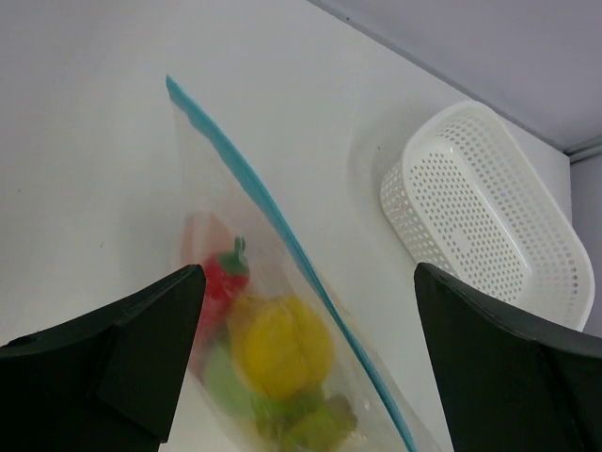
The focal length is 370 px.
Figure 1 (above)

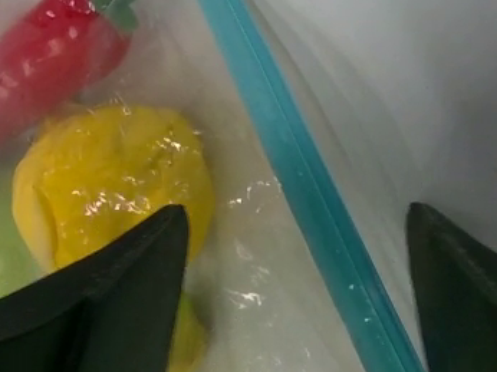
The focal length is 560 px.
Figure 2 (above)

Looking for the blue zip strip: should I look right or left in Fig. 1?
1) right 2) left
2

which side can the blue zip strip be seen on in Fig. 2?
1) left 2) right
2

